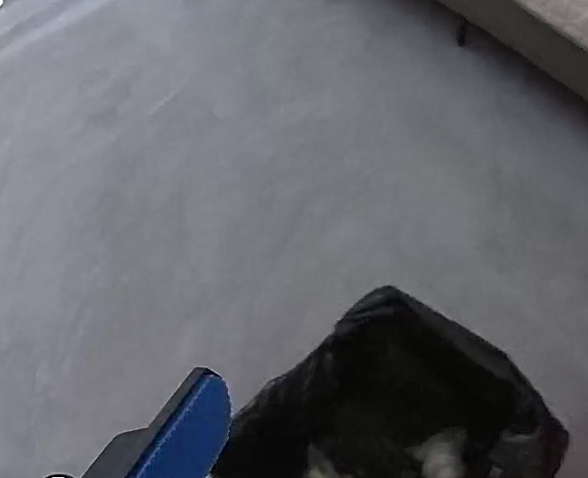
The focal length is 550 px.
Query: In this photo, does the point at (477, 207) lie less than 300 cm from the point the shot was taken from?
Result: Yes.
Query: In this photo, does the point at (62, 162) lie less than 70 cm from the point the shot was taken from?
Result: No.
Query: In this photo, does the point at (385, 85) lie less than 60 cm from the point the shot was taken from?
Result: No.
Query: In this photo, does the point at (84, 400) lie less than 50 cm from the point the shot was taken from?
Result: No.
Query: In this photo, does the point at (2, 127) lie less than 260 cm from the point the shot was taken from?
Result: Yes.
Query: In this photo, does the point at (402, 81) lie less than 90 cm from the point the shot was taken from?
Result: No.
